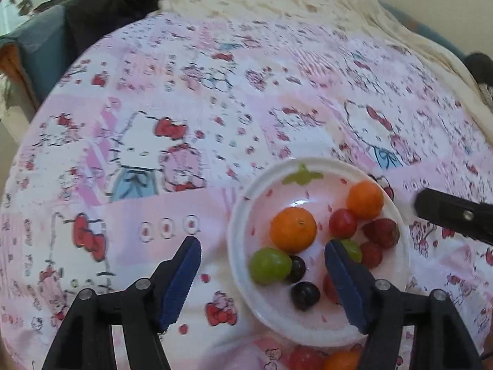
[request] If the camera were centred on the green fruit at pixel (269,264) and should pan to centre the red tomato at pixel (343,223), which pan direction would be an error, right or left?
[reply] left
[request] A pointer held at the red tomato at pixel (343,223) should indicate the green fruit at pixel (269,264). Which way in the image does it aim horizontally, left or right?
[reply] left
